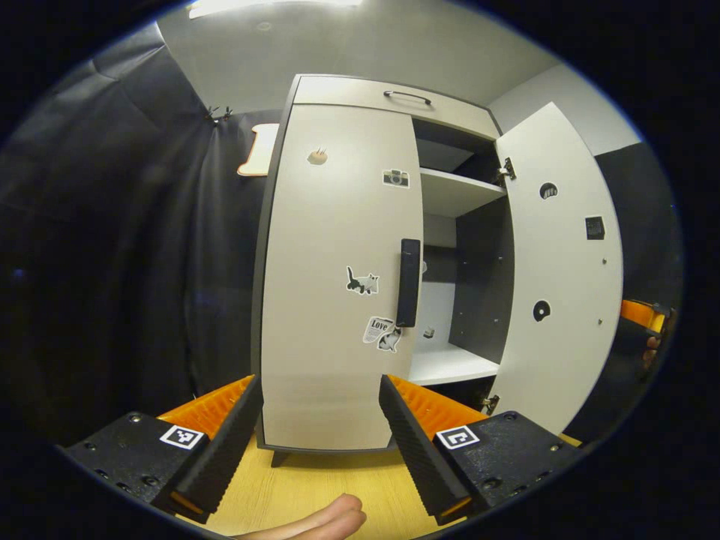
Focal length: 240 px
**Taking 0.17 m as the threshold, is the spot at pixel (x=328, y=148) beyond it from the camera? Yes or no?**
Yes

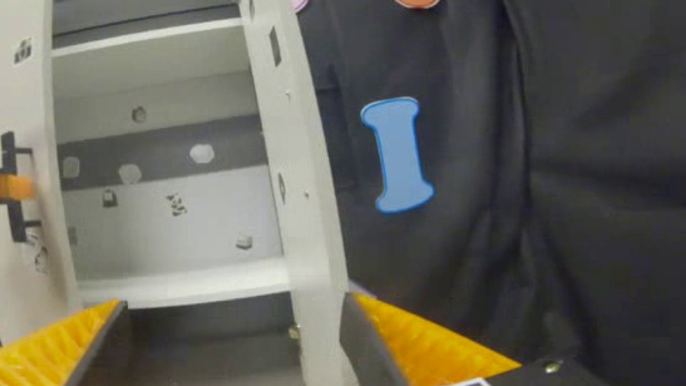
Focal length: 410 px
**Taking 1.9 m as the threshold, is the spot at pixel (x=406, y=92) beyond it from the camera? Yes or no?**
No

